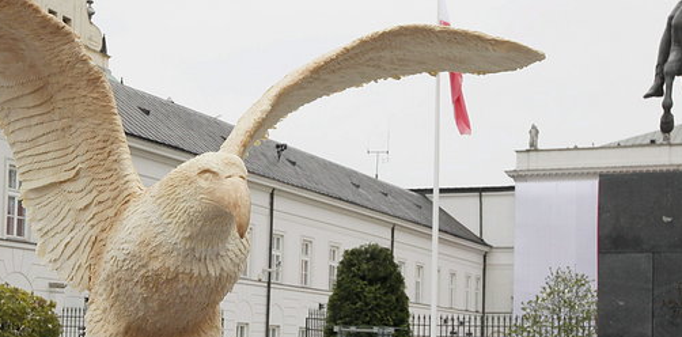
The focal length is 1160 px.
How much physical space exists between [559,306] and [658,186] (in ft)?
88.9

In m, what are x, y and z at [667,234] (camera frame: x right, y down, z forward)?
(3.17, 0.64, 11.52)

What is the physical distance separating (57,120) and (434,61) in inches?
103

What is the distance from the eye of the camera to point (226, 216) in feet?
21.0

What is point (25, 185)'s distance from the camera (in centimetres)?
741

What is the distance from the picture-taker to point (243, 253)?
270 inches

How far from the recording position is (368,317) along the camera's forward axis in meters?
32.7

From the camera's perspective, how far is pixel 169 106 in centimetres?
4094

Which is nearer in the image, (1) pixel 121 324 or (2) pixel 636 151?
(1) pixel 121 324

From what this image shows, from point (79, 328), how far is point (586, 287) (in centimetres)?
1876

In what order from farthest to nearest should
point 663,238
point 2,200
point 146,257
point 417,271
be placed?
1. point 417,271
2. point 2,200
3. point 663,238
4. point 146,257

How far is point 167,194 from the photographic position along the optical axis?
657cm

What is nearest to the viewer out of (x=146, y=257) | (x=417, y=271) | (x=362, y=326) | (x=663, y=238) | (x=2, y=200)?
(x=146, y=257)

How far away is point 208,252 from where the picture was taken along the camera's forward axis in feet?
21.6

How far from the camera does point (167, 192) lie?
6575mm

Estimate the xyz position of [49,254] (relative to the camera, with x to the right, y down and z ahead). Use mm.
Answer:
(-1871, 554, 7379)

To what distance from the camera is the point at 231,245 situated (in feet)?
22.2

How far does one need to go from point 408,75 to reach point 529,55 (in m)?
0.83

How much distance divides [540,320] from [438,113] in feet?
48.9

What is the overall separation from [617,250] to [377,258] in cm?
2197

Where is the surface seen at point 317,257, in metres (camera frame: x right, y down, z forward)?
(-0.90, 3.38, 44.16)

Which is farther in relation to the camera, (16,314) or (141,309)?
(16,314)

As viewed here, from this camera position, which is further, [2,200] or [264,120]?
[2,200]
